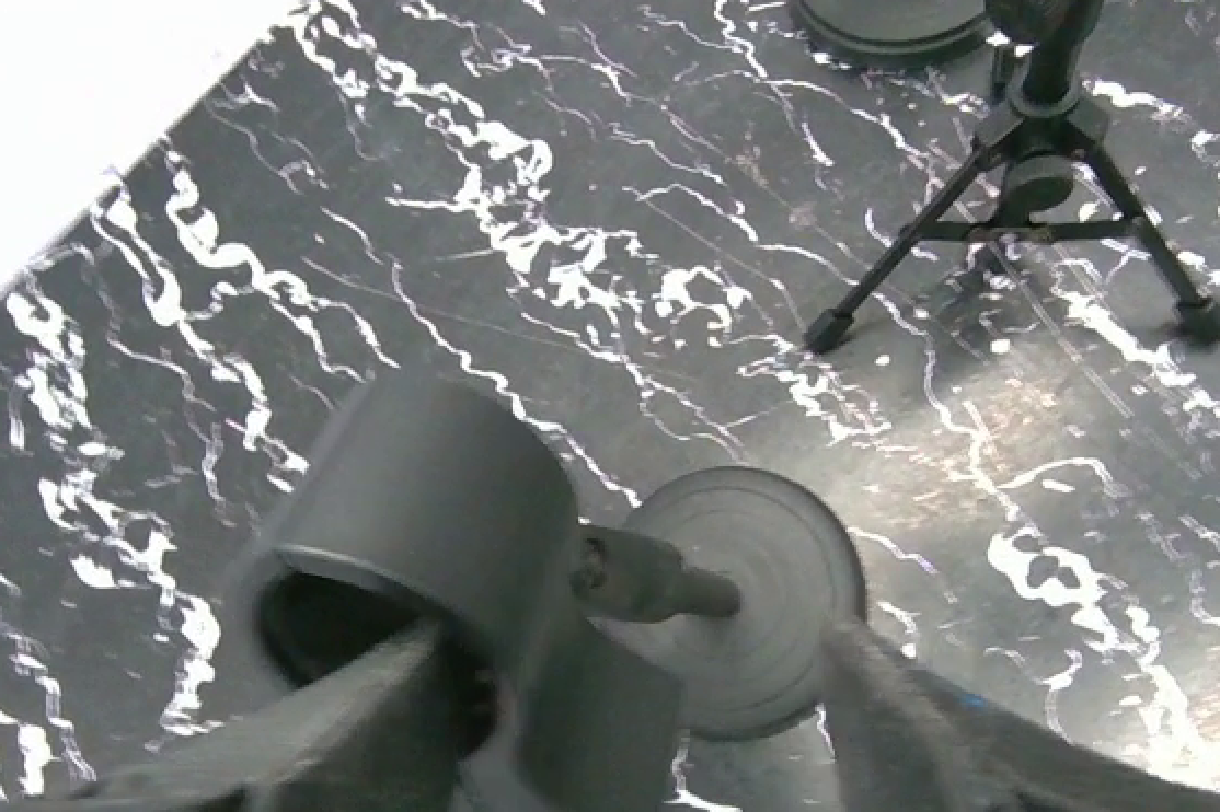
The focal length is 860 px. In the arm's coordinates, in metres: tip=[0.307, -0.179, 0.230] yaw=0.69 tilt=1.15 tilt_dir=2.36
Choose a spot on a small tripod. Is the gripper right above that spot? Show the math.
Small tripod: at (1045, 125)
Spot straight below the gripper: (764, 706)
Offset right in the image ≈ 0.109 m
Offset up in the image ≈ 0.182 m
Image right, in the arm's axes = (cos(yaw), sin(yaw)) = (cos(0.69), sin(0.69)) = (0.771, 0.637)
Image up, in the arm's axes = (-sin(yaw), cos(yaw)) = (-0.637, 0.771)
Move = offset right × image right + offset up × image up = 0.109 × (0.771, 0.637) + 0.182 × (-0.637, 0.771) = (-0.032, 0.210) m
Target = tip + move = (0.307, -0.179) + (-0.032, 0.210) = (0.275, 0.031) m
Distance to move = √((-0.032)² + 0.210²) = 0.212 m
Lined up (within 0.02 m)? 0.212 ≥ 0.02, so no
